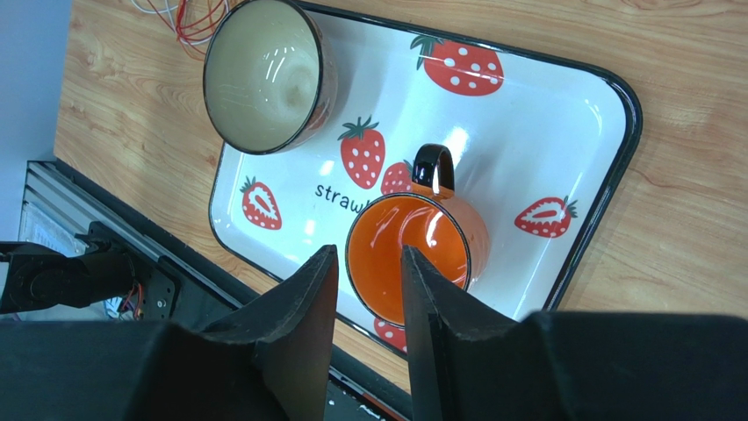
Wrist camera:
Turning the photo upside down by spinning it 180 degrees, on which side would the tray seen at 541,135 appear, right or left?
Options: right | left
Answer:
left
From the camera's view, which way, left or right, would the orange mug seen at 421,218 need to slide to meet the gripper?
Options: left | right
Answer:
left
